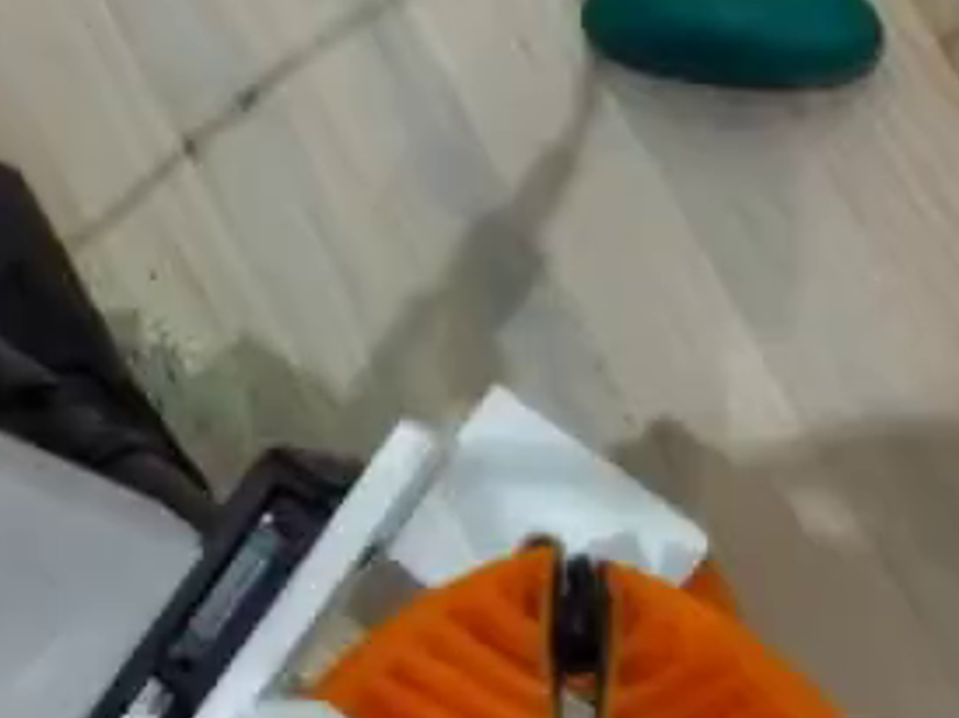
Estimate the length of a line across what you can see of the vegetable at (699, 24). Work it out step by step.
Actual size ≈ 8.8 cm
Edges: (582, 24), (880, 24)
Apparent size = 880 - 582 = 298 px
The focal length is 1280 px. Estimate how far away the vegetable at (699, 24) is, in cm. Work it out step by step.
Distance from the camera = focal length · actual size / apparent size = 1280 · 8.8 / 298 = 37.8 cm
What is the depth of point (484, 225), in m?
0.422
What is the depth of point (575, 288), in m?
0.416
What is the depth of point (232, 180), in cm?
44.1
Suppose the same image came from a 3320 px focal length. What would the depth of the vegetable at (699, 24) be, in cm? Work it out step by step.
Distance from the camera = focal length · actual size / apparent size = 3320 · 8.8 / 298 = 98.0 cm
